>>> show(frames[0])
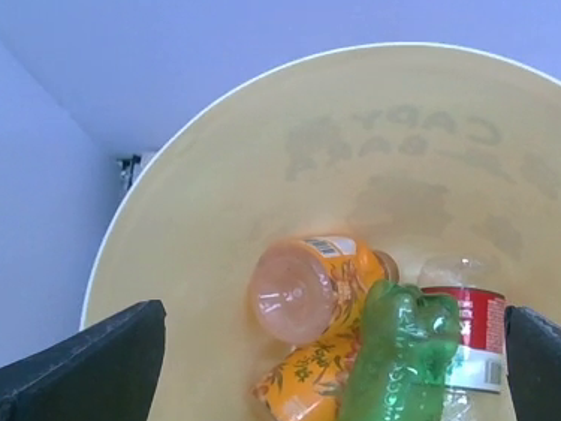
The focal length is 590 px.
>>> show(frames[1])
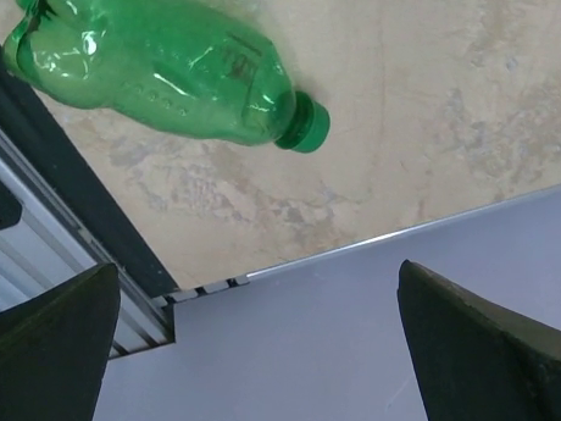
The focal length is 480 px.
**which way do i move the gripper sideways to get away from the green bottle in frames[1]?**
right

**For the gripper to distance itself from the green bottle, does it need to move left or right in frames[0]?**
left

